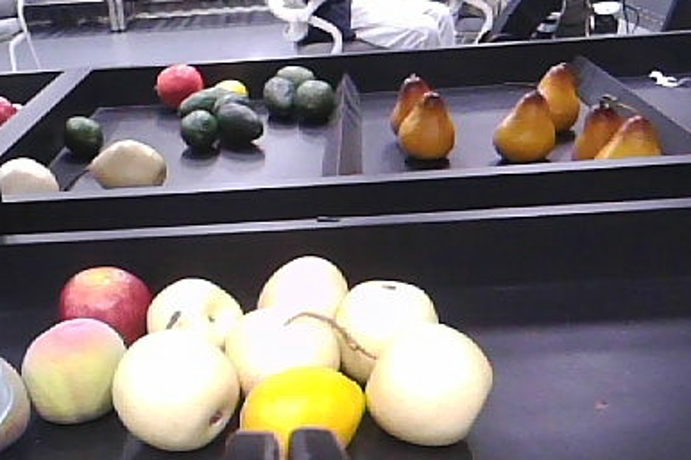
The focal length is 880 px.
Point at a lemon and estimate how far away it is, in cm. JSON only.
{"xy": [312, 396], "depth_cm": 56.8}
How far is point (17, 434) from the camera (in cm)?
62.2
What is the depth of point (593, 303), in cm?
77.9
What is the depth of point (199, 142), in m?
1.267
